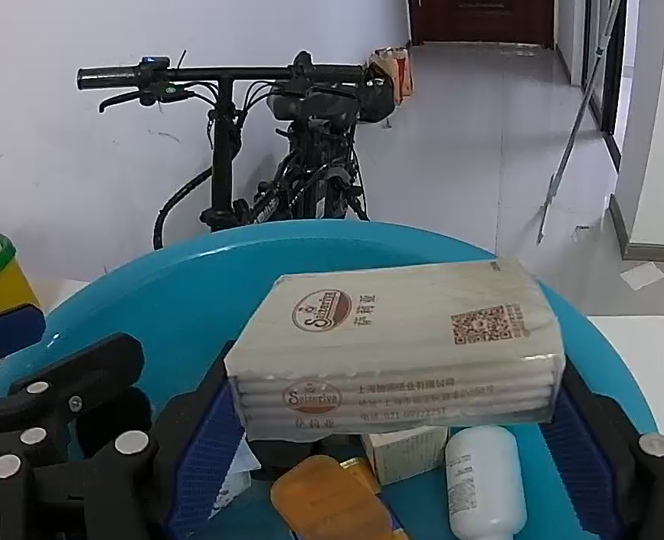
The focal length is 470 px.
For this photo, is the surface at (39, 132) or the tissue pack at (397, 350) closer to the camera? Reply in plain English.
Pretty sure it's the tissue pack at (397, 350).
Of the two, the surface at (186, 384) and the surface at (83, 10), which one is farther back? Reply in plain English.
Looks like the surface at (83, 10).
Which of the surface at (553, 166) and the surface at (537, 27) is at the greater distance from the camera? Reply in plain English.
The surface at (537, 27) is farther.
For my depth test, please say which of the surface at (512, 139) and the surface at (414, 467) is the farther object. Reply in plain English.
The surface at (512, 139) is deeper.
